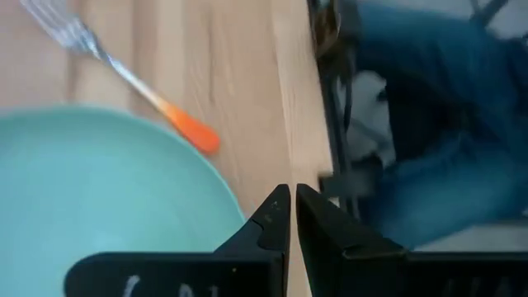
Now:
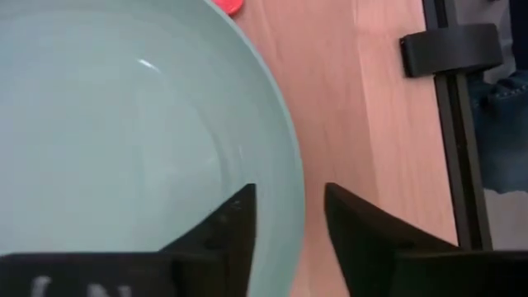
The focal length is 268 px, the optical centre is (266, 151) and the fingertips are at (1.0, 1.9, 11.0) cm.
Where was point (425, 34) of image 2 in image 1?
[333, 175]
